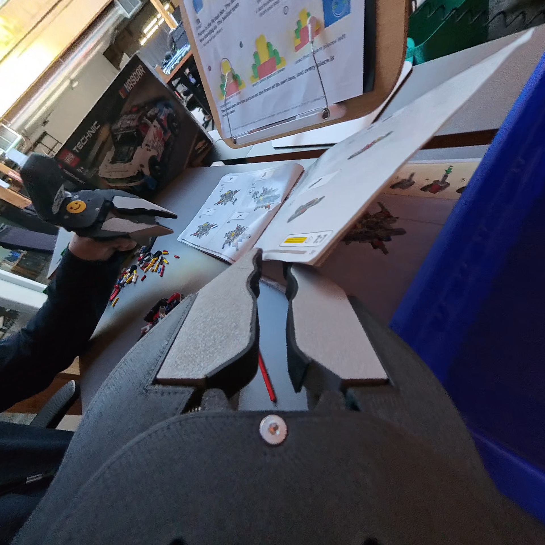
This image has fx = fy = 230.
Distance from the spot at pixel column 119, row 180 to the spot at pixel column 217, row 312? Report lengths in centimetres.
88.8 cm
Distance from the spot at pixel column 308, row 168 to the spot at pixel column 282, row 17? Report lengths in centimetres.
16.8 cm
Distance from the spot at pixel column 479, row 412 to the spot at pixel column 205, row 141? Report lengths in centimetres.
85.1 cm
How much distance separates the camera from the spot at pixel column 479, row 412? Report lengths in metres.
0.140 m
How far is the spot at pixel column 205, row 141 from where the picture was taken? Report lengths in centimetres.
73.3 cm
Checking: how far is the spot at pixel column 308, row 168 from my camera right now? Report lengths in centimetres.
35.4 cm
